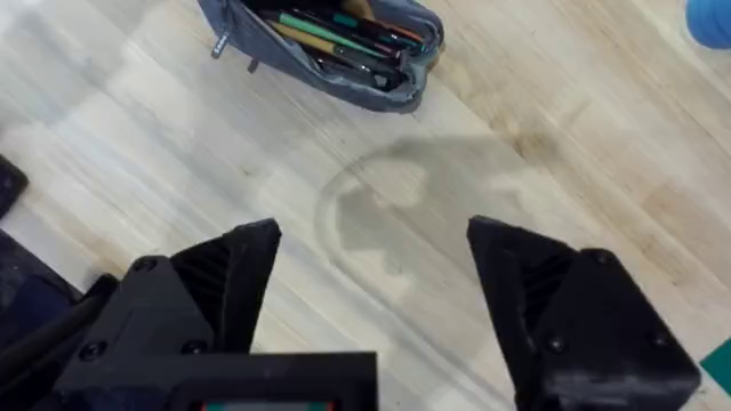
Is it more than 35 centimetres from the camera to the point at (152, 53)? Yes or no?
Yes.
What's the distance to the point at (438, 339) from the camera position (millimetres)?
About 483 millimetres.
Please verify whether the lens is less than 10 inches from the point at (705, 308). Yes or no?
No.
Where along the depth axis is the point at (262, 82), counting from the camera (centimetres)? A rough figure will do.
About 44 centimetres.
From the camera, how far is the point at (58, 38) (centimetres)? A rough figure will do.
About 44 centimetres.
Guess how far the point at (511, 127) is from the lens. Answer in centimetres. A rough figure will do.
About 44 centimetres.
